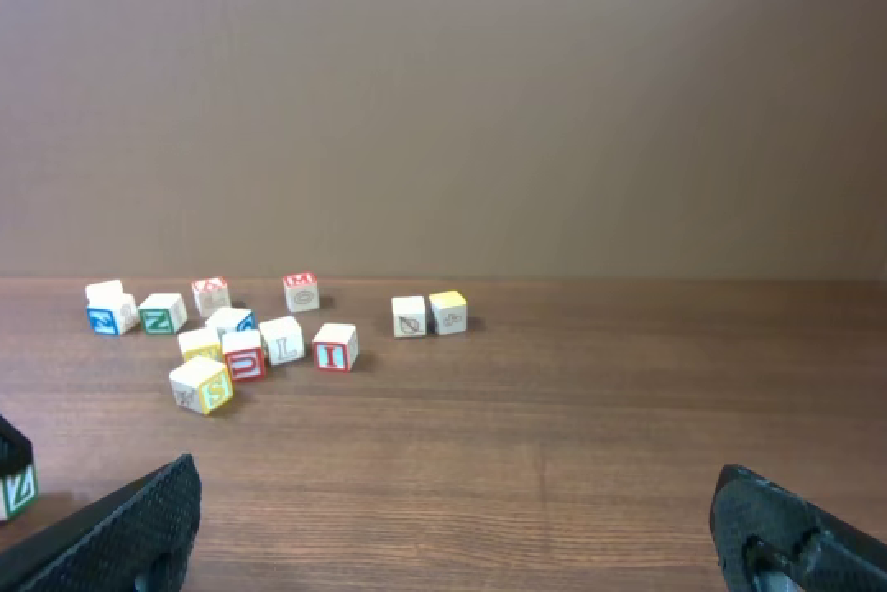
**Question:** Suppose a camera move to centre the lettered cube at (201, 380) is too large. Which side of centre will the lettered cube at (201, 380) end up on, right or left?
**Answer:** Right.

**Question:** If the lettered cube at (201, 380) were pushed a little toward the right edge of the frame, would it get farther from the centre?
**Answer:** No.

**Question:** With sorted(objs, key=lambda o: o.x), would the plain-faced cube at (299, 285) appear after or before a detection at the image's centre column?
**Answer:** Before.

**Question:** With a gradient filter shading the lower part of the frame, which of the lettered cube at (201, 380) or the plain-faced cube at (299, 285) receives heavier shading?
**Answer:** The lettered cube.

